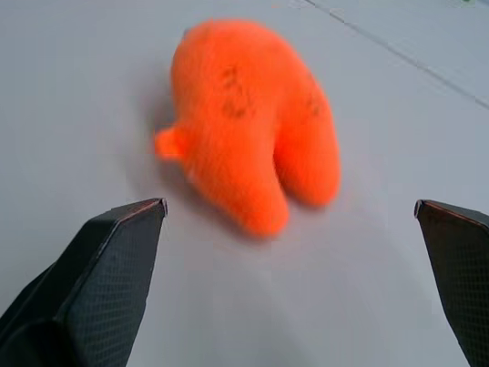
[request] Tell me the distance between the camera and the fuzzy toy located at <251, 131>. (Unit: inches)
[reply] Roughly 6.1 in.
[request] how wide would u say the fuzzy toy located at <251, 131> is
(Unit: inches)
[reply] 4.1 in wide.
